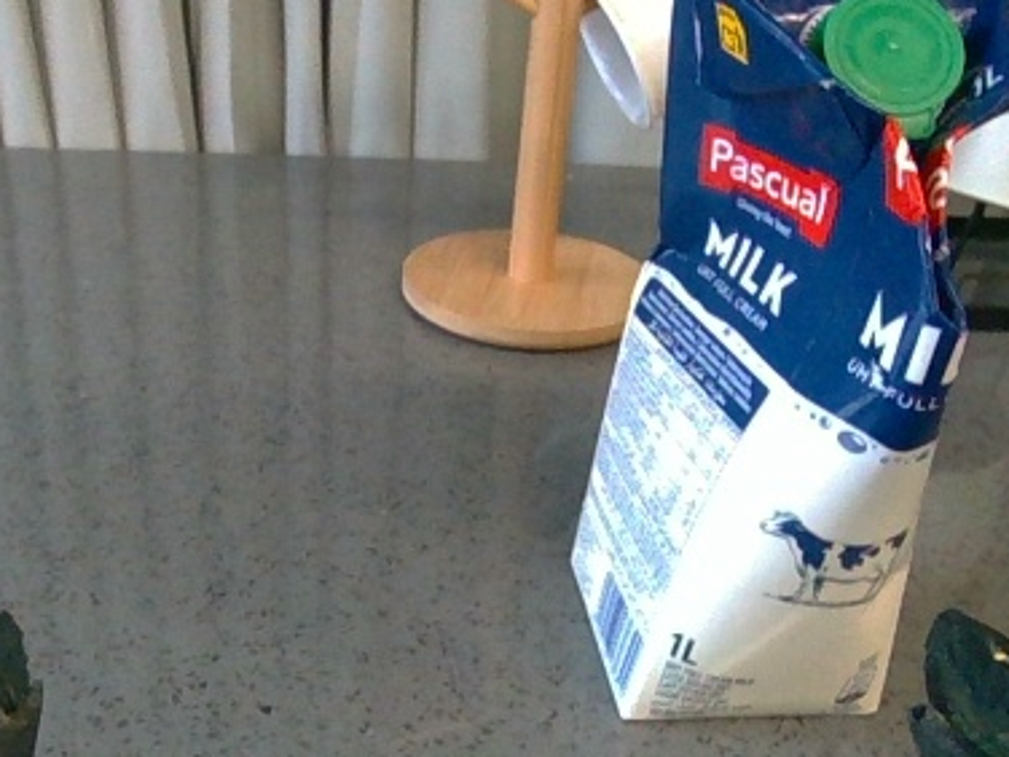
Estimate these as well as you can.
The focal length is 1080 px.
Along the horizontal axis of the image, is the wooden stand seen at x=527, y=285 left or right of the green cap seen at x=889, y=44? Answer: left
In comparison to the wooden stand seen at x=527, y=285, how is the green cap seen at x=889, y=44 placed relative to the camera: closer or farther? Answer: closer
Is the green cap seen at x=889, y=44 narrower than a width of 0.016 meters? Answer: No.
